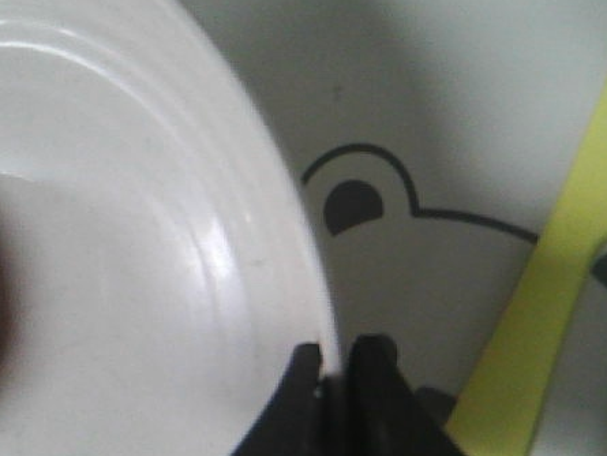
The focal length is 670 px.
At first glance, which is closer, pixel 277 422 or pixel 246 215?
pixel 277 422

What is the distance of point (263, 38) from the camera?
0.191 meters

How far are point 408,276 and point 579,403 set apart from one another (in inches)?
1.90

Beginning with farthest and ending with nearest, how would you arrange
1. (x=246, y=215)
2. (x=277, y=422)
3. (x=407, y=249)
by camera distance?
(x=407, y=249) → (x=246, y=215) → (x=277, y=422)

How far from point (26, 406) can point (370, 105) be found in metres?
0.118

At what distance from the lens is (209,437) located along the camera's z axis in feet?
0.519

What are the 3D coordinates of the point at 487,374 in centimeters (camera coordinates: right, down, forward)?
(4.3, 3.4, 15.7)

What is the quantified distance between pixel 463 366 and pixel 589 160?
57mm

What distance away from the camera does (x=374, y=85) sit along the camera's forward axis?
0.176 meters

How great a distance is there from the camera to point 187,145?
15.3cm

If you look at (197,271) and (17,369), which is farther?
(17,369)

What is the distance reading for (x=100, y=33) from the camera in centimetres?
15.6

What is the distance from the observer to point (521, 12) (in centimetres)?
16.1

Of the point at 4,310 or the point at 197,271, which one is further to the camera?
the point at 4,310

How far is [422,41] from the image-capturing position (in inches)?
6.74

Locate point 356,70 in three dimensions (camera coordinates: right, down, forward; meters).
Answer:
(0.014, -0.042, 0.179)

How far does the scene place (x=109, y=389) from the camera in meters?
0.169

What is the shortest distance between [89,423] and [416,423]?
0.367ft

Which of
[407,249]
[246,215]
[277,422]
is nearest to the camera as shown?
[277,422]

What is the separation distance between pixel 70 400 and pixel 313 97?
0.100 metres

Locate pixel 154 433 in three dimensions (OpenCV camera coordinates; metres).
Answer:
(-0.035, 0.049, 0.164)

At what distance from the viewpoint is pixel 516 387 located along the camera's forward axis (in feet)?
0.506

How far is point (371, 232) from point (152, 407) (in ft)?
0.225
